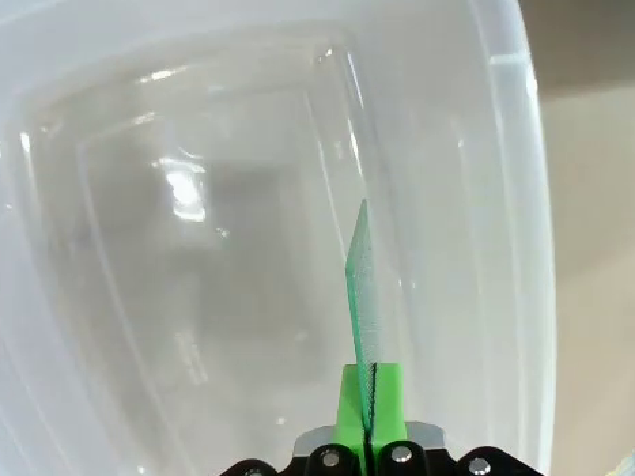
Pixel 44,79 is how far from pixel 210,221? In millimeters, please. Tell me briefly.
The segment joining pixel 210,221 and pixel 44,79 has a length of 103 mm.
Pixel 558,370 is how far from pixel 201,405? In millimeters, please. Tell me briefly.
The segment joining pixel 201,405 and pixel 558,370 has a length of 274 mm.
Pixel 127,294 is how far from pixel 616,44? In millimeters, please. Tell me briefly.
The segment joining pixel 616,44 and pixel 127,294 has a length of 370 mm.
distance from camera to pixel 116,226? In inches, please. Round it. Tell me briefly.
The estimated depth of pixel 116,226 from the camera is 8 in.
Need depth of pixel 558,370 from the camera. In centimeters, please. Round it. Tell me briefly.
From the viewpoint of this photo, pixel 558,370 is 35 cm away.
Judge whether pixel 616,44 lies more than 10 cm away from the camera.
Yes.
